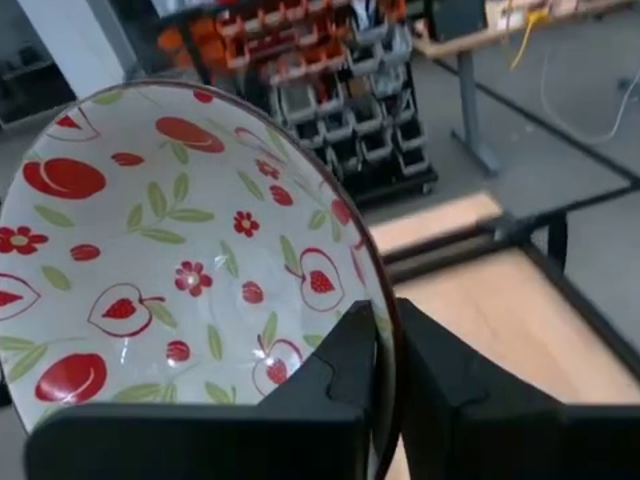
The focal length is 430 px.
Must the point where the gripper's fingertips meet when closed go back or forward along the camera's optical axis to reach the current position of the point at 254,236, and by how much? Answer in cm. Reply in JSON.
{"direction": "forward", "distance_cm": 3.6}

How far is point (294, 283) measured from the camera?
0.140m

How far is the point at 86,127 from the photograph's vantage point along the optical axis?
0.432ft

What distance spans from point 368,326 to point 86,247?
11.4 centimetres

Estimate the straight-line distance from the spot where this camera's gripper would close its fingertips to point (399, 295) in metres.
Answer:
0.664

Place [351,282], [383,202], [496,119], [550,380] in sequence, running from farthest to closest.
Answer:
[496,119]
[383,202]
[550,380]
[351,282]

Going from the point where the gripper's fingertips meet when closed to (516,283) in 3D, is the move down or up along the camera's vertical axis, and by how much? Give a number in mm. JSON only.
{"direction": "down", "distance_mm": 51}

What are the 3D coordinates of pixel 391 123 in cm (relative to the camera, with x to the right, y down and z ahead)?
(42.9, -69.8, 255.2)

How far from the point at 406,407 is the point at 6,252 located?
13.8 centimetres

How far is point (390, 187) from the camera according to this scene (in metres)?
2.583

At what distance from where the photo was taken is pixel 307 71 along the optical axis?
2421 millimetres

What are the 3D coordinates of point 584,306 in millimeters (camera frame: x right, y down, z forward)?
(369, 92, 580)

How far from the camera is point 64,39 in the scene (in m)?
4.564

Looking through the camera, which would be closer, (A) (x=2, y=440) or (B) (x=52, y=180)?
(B) (x=52, y=180)

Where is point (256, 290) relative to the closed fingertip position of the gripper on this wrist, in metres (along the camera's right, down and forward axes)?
(-0.035, -0.002, 0.041)

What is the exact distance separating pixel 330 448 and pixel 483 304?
2.273 feet

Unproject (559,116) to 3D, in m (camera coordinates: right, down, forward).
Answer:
(1.541, -0.794, 2.696)

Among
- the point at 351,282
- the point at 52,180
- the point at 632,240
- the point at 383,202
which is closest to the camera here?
the point at 351,282

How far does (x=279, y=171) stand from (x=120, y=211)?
6.3 centimetres

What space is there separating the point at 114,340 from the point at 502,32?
263.8 cm

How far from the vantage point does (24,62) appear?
4684 mm

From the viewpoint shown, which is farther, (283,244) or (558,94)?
(558,94)

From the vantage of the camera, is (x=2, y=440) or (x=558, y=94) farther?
(x=558, y=94)

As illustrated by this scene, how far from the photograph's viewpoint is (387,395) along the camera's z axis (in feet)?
0.287

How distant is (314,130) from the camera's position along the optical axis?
2573 millimetres

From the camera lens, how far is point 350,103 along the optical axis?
8.242 feet

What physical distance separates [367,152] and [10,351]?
8.193 ft
